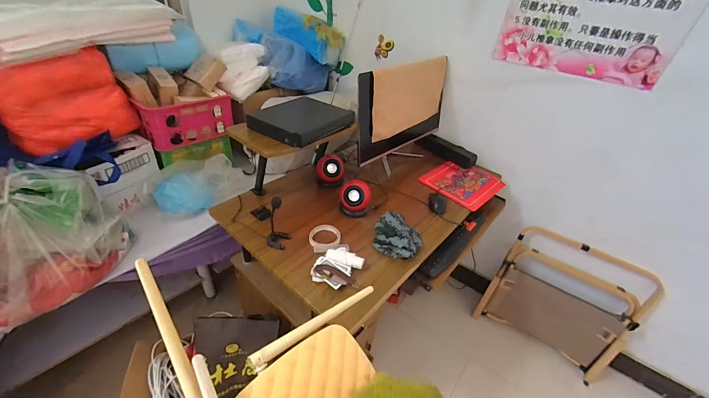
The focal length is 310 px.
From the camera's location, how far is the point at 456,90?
1350mm

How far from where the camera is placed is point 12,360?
42.53 inches

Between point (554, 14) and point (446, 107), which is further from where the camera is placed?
point (446, 107)

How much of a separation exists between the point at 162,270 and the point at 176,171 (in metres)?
0.40

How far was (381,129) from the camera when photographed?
113.6 centimetres

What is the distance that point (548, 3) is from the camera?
1049 millimetres

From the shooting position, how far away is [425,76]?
123.0 cm

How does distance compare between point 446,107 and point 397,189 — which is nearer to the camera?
point 397,189

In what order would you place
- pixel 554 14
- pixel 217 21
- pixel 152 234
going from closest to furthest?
pixel 554 14 < pixel 152 234 < pixel 217 21

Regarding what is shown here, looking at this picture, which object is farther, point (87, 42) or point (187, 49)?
point (187, 49)

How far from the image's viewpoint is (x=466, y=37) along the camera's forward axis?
1.24m

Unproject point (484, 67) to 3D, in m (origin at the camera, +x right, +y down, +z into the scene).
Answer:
(0.534, -0.542, 1.252)

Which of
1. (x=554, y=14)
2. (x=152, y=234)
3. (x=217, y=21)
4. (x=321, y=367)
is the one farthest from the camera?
(x=217, y=21)

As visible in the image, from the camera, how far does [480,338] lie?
147.7 centimetres

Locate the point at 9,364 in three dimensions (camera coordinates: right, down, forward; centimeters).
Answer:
(-121.3, 58.4, 107.3)

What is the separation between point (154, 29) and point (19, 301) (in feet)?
3.06

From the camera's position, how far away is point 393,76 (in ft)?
3.54

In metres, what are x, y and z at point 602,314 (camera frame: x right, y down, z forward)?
(1.020, 0.477, 1.253)

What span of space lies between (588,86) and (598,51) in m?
0.12

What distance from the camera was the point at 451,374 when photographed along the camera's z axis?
1462 mm

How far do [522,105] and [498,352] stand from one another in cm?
112.0

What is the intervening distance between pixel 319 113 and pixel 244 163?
17.98 inches

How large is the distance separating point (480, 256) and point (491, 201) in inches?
19.05
